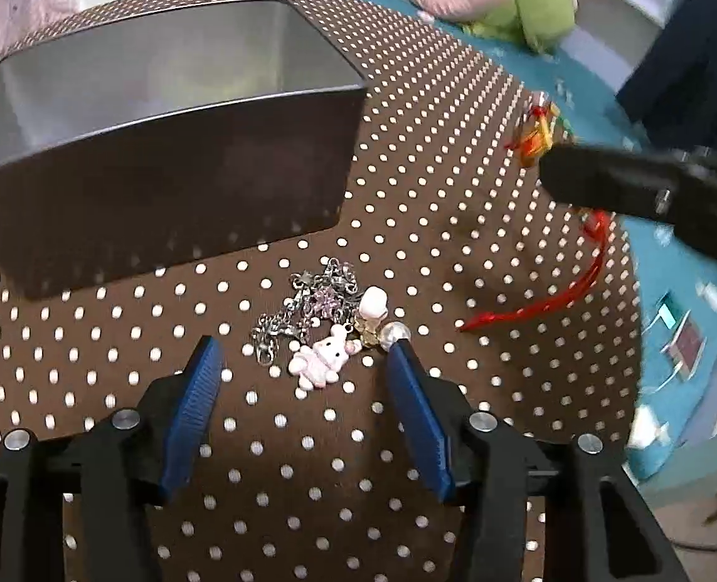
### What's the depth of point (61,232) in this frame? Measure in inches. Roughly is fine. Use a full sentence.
The camera sees point (61,232) at a depth of 4 inches.

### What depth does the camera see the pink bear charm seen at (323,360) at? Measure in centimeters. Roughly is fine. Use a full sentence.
The distance between the lens and the pink bear charm seen at (323,360) is 13 centimeters.

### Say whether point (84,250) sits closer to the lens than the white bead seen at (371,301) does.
yes

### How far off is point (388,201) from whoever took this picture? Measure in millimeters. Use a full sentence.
Point (388,201) has a depth from the camera of 175 millimeters.

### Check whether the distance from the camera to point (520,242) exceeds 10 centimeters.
yes

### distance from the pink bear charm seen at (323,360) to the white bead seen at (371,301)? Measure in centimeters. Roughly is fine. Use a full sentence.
The pink bear charm seen at (323,360) and the white bead seen at (371,301) sit about 3 centimeters from each other.

